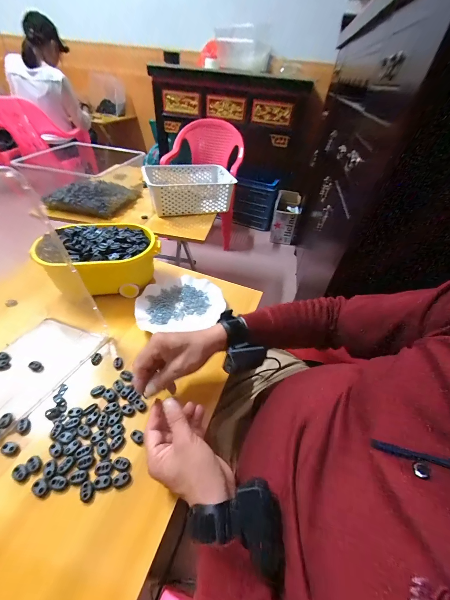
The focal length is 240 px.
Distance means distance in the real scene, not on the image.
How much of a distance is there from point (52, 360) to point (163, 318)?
204 millimetres

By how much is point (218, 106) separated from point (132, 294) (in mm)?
1451

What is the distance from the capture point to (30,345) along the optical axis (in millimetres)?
444

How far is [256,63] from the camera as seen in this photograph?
1629 millimetres

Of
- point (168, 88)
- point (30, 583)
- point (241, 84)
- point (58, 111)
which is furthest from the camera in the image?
point (58, 111)

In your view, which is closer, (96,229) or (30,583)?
(30,583)

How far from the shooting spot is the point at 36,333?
461 mm

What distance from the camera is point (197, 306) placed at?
1.763 feet

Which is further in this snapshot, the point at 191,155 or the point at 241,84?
the point at 191,155

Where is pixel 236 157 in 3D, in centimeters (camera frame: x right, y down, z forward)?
(6.5, -83.1, 141.2)

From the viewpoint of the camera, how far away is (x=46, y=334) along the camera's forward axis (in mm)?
461

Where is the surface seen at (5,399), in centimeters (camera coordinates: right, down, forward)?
(-33.9, 15.5, 37.6)

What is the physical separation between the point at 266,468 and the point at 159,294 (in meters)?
0.382

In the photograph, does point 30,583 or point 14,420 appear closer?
point 30,583

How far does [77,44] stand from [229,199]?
2.086 m

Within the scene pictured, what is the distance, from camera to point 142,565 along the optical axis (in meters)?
0.309

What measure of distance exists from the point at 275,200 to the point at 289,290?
633mm

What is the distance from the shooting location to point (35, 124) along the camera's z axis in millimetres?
1605

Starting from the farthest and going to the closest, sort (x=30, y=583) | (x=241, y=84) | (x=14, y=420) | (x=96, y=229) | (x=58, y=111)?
(x=58, y=111) > (x=241, y=84) > (x=96, y=229) > (x=14, y=420) > (x=30, y=583)

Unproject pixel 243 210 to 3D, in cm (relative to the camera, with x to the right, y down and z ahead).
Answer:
(13.5, -64.6, 174.9)

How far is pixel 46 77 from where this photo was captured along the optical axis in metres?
1.538

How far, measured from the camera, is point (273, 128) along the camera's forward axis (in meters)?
1.513

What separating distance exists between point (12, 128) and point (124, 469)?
2250mm
